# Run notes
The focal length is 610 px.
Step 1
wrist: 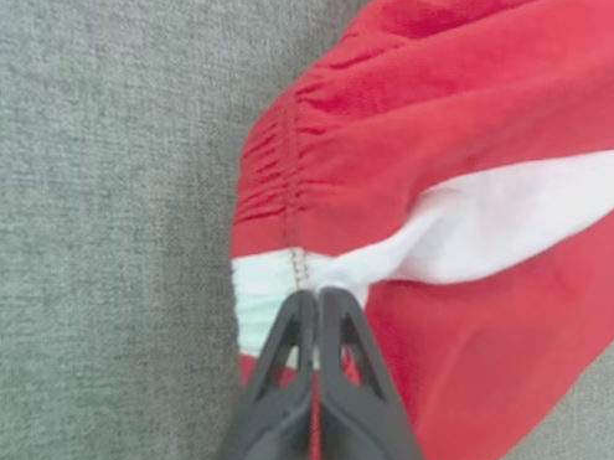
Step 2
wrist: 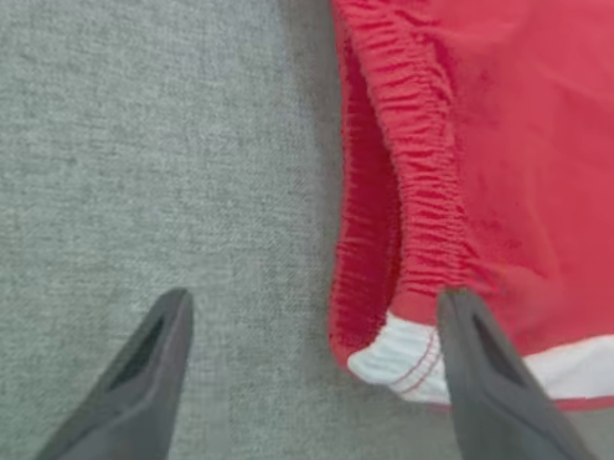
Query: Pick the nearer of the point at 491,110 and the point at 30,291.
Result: The point at 30,291.
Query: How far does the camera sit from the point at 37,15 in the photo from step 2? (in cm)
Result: 14.0 cm.
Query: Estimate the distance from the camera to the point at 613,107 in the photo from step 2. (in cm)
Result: 23.6 cm.
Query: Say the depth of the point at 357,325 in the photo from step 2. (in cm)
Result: 15.1 cm.
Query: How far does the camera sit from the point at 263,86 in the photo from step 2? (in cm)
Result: 16.5 cm.
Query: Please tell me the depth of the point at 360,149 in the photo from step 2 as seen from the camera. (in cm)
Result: 16.5 cm.
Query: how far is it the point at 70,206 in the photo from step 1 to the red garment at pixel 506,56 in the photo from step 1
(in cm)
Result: 10.2 cm.
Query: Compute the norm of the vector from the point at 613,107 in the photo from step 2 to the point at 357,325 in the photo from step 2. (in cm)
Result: 15.4 cm.
